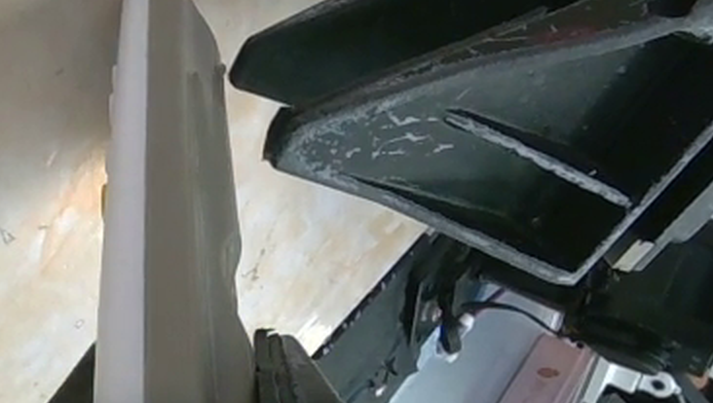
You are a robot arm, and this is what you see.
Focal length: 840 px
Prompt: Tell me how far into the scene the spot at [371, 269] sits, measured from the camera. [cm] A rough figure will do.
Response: The range from the camera to the spot at [371, 269] is 42 cm.

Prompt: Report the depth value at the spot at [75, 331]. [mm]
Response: From the lens, the spot at [75, 331] is about 224 mm away.

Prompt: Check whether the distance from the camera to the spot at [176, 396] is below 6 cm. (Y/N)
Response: N

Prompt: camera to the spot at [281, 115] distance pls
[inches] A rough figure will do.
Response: From where the picture was taken, the spot at [281, 115] is about 7 in away.

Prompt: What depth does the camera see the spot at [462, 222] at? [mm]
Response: The camera is separated from the spot at [462, 222] by 199 mm.

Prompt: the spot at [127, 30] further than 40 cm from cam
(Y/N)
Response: N

